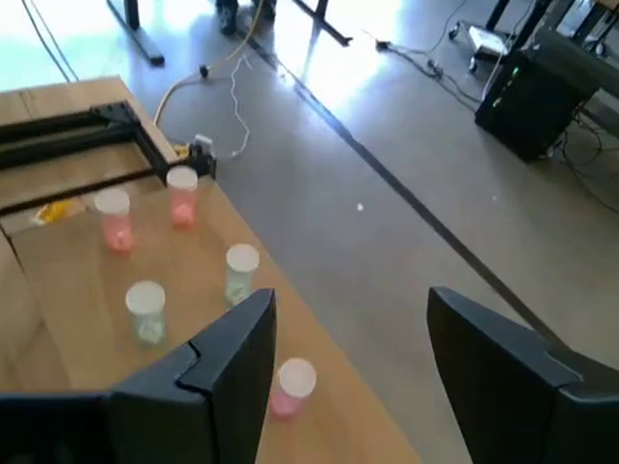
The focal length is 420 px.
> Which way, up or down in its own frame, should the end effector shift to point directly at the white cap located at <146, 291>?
down
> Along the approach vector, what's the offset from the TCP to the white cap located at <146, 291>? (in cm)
17.0
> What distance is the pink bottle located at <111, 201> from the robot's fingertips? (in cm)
30.1
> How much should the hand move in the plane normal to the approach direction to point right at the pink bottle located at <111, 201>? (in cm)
left by 18.3 / down by 4.2
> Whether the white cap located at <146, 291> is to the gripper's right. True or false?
false
